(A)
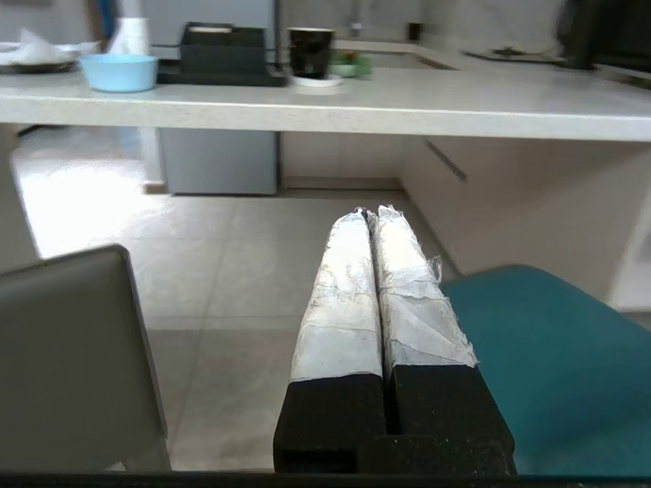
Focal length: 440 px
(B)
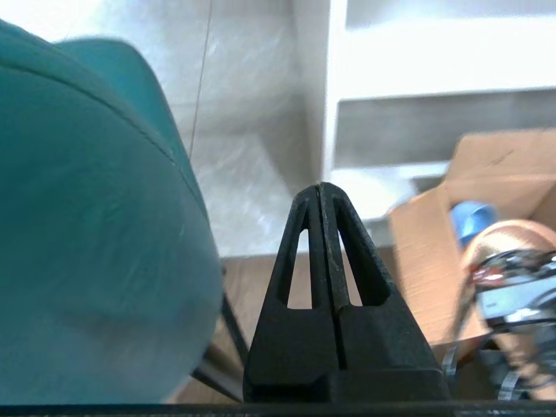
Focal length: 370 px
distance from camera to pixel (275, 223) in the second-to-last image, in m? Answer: 2.27
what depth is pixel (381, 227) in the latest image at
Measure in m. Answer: 0.95
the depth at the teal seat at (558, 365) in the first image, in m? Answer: 0.53
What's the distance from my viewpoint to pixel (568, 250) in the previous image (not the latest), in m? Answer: 1.05
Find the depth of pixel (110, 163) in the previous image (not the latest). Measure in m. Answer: 2.91
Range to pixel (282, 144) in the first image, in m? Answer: 2.50
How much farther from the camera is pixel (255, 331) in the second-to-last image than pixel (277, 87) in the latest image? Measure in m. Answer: 0.22
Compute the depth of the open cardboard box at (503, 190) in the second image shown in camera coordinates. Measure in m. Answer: 0.76
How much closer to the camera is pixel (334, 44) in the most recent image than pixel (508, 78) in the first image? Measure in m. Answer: 0.59
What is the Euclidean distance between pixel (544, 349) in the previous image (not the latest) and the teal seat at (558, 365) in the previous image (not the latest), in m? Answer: 0.03
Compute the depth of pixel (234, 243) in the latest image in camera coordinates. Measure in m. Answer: 0.96
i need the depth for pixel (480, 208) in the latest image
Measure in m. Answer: 0.74
